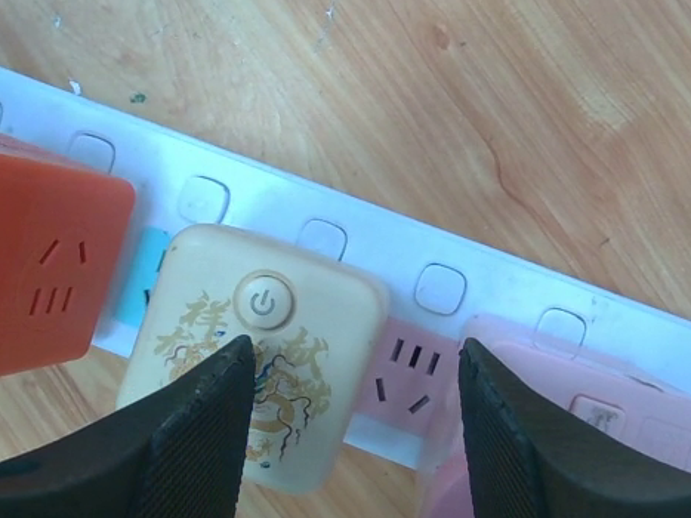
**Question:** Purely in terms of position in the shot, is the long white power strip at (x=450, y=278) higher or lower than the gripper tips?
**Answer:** higher

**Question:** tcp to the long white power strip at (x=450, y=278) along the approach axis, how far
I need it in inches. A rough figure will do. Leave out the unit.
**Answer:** 2

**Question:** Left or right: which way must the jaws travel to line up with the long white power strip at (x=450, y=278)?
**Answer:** right

